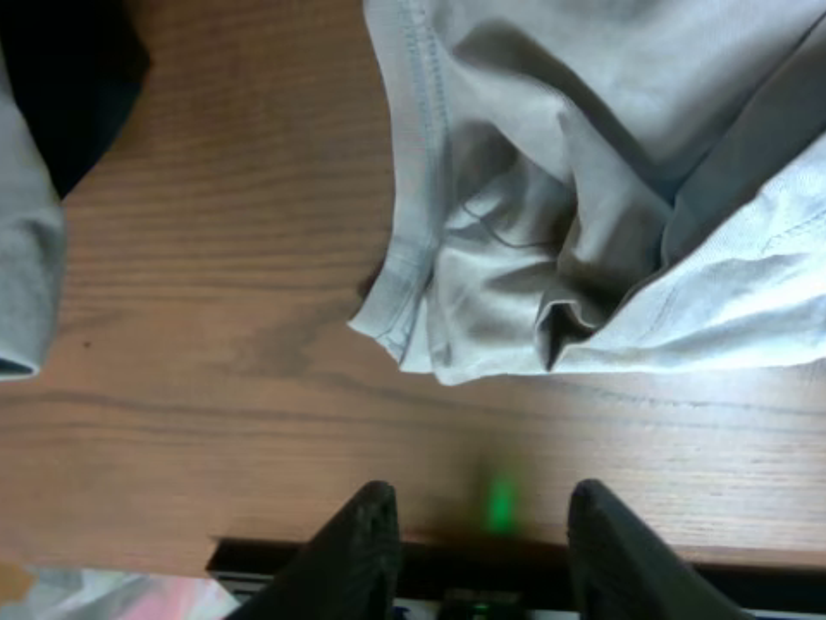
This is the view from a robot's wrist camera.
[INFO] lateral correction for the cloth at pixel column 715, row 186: Right
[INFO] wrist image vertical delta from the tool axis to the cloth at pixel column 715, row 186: 3.7cm up
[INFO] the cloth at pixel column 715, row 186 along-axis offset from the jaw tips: 7.6cm
